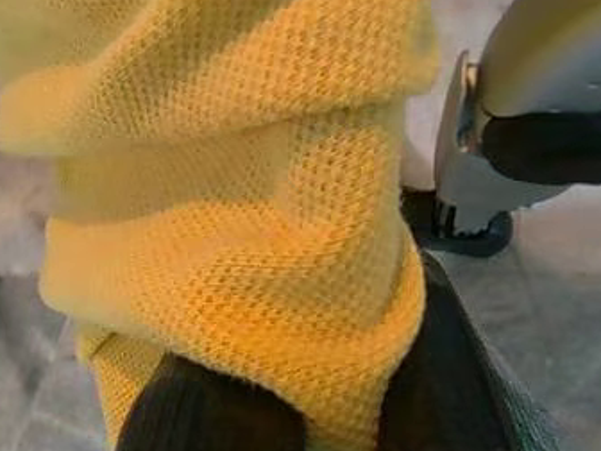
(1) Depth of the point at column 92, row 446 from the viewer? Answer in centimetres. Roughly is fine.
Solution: 68 cm.
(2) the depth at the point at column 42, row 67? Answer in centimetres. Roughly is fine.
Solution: 9 cm.
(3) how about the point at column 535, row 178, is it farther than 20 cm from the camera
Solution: Yep.
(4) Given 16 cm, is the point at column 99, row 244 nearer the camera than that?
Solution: Yep.
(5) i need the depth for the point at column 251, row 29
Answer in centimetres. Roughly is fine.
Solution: 6 cm.
